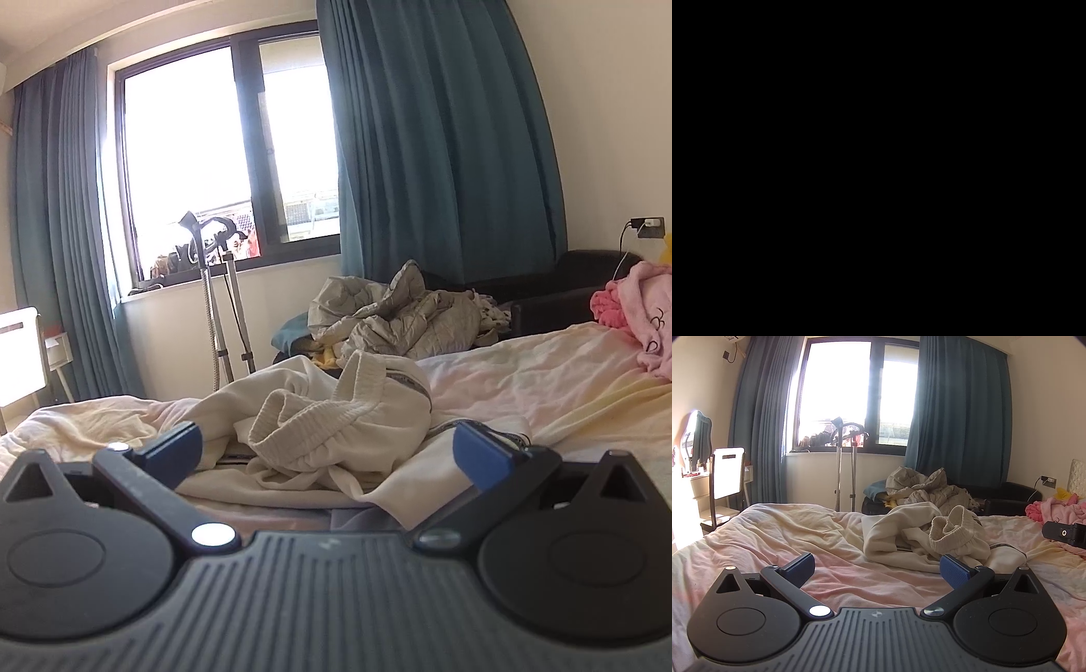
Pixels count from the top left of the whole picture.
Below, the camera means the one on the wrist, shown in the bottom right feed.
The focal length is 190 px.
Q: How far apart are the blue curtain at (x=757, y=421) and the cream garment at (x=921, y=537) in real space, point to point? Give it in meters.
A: Around 1.93 m.
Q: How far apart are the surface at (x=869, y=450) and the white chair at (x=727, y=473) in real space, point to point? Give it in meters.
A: Around 1.32 m.
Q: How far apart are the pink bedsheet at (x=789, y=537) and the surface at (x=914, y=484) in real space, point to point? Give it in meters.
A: Around 1.22 m.
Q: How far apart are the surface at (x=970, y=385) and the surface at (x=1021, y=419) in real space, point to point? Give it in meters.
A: Around 0.68 m.
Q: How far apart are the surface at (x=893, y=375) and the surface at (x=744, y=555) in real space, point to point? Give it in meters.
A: Around 2.11 m.
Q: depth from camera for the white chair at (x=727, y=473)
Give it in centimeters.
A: 107 cm, roughly.
